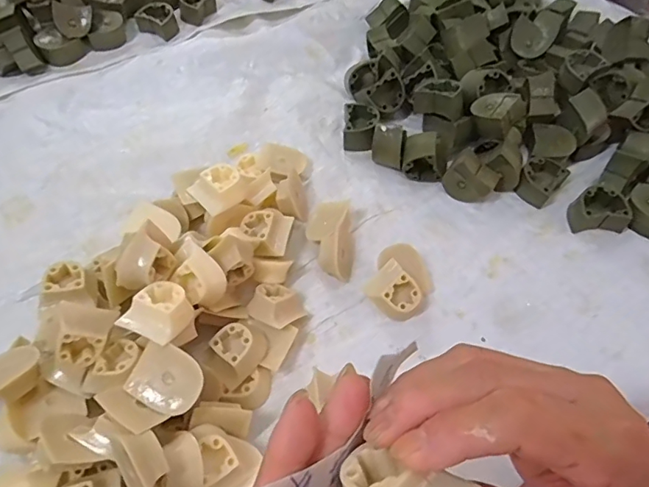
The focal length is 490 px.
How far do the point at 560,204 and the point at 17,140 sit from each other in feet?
1.94

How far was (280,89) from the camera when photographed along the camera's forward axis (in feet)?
2.00

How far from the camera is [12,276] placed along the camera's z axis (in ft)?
1.48

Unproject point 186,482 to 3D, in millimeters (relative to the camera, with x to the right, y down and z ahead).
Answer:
(-87, 151, 311)

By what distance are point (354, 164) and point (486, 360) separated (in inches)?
14.43

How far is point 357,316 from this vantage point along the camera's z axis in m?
0.44

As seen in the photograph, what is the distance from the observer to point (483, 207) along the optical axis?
0.50 metres

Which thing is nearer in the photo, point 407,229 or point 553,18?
point 407,229

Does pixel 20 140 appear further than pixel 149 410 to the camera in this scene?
Yes

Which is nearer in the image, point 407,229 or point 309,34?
point 407,229

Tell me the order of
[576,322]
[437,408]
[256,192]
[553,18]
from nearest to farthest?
[437,408], [576,322], [256,192], [553,18]

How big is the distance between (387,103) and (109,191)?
31.5 centimetres

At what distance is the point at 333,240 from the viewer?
444mm

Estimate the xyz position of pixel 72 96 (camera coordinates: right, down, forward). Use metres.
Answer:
(-0.296, -0.173, 0.578)

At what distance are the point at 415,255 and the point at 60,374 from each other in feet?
0.99

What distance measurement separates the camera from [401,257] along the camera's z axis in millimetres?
443

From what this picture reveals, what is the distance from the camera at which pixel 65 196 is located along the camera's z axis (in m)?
0.51

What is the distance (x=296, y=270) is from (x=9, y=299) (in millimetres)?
259

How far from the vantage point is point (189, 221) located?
18.64 inches

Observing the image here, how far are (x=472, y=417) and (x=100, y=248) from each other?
39.7 centimetres

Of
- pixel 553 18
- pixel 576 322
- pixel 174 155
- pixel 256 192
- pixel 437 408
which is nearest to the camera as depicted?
pixel 437 408

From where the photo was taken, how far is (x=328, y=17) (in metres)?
0.65

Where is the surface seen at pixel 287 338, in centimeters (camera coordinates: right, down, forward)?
(-3.1, 7.9, 41.0)
